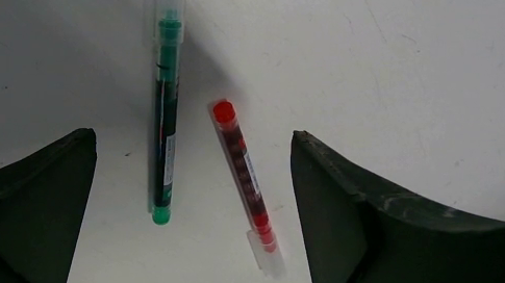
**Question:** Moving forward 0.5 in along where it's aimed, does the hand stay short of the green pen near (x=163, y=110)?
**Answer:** yes

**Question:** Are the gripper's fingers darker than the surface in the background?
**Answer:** Yes, the fingers are black and the surface is much paler.

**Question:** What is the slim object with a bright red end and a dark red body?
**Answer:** A red pen

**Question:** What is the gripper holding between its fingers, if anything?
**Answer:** Nothing

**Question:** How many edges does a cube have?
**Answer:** Twelve edges

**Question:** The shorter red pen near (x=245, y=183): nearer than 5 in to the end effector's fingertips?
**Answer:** yes

